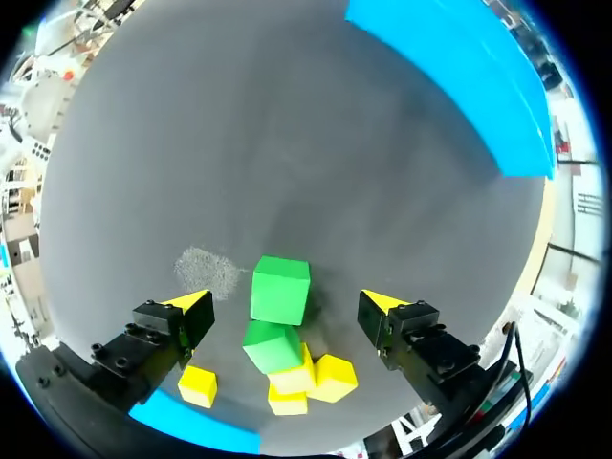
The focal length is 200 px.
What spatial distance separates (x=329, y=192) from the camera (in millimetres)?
115

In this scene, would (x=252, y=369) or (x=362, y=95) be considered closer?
(x=362, y=95)

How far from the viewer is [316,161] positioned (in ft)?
0.370

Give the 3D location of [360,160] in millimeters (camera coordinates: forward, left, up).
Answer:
(111, -38, 38)

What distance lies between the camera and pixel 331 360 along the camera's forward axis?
129 mm

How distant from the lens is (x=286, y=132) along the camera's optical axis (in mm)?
111

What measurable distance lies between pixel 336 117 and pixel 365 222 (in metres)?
0.066

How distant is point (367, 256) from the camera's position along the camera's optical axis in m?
0.120

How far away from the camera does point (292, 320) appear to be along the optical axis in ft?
0.319

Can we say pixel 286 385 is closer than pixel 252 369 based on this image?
Yes

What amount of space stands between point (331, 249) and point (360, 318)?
0.046 metres

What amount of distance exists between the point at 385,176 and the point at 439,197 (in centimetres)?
4.4

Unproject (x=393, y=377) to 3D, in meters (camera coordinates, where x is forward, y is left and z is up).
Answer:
(0.135, -0.092, -0.145)

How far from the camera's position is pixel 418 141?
107mm

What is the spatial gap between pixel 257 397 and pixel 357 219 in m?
0.191

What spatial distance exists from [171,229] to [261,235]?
6.6 cm

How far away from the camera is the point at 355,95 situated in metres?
0.104

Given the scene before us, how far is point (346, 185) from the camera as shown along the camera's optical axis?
0.375ft

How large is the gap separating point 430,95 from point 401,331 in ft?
0.496

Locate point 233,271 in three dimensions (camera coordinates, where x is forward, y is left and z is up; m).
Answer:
(0.125, 0.040, -0.030)

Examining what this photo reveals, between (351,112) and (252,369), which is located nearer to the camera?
(351,112)
